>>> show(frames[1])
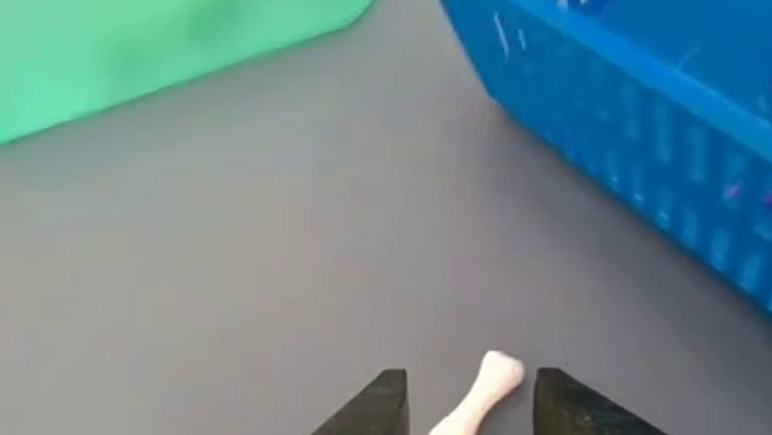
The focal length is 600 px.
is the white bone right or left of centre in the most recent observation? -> right
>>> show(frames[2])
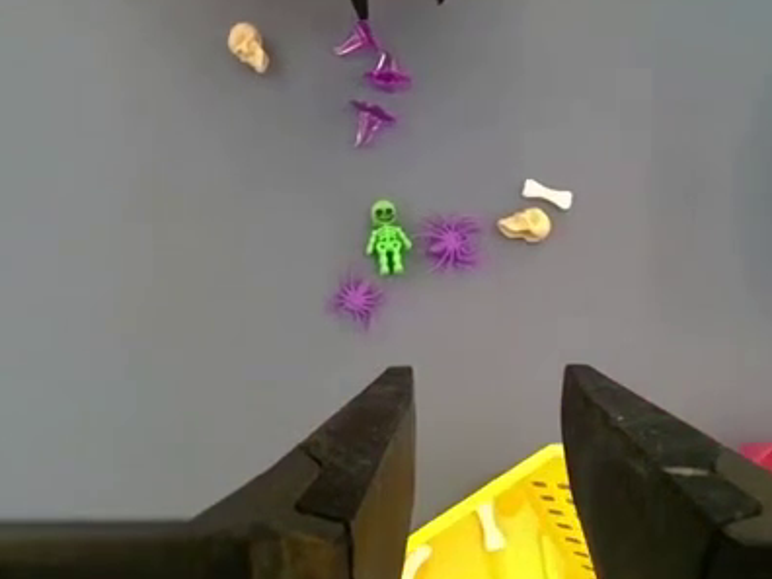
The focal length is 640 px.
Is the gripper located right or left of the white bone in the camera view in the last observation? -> left
